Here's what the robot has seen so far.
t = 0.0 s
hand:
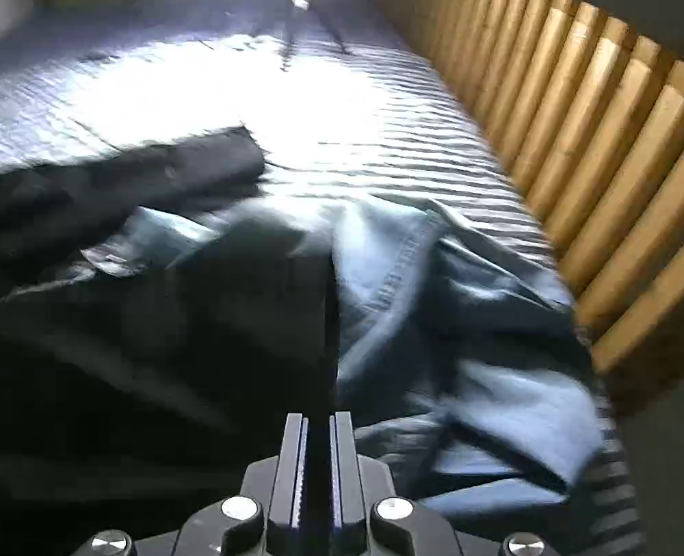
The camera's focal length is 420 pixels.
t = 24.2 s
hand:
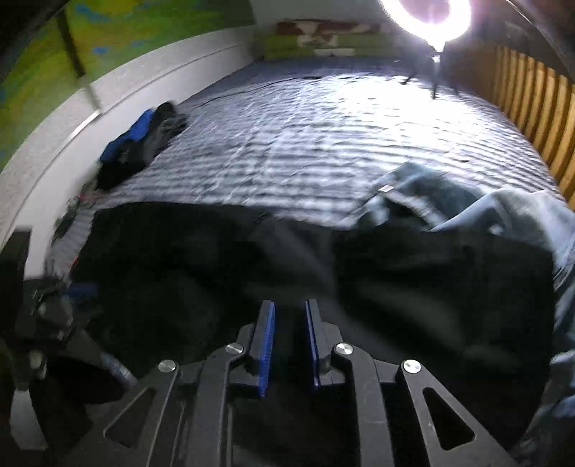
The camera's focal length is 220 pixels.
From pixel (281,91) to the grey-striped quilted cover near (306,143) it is 37.1 cm.
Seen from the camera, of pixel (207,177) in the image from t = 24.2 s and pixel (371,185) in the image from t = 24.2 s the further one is pixel (207,177) in the image from t = 24.2 s.
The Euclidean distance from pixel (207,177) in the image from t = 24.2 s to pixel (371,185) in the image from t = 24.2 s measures 25.2 cm.
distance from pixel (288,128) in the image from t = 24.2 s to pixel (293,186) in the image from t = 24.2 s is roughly 17.6 cm
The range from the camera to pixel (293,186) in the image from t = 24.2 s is 27.0 cm.
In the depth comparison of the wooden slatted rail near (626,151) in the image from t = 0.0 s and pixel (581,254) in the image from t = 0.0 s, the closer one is the wooden slatted rail near (626,151) in the image from t = 0.0 s.
